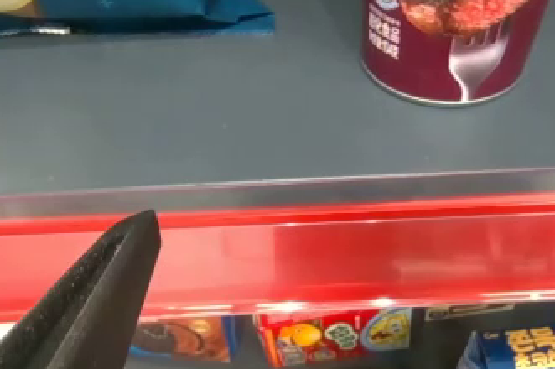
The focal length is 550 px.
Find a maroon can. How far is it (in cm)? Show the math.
Pixel: (453, 7)
Edges: (366, 31), (535, 31)
Span in pixels = 535 − 366 = 169 px
Physical span ≈ 6.0 cm
Depth = focal length × physical span ÷ span in pixels = 550 × 6.0 ÷ 169 = 19.5 cm
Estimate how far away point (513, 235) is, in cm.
19.5
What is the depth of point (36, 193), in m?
0.190
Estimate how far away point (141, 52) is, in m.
0.232
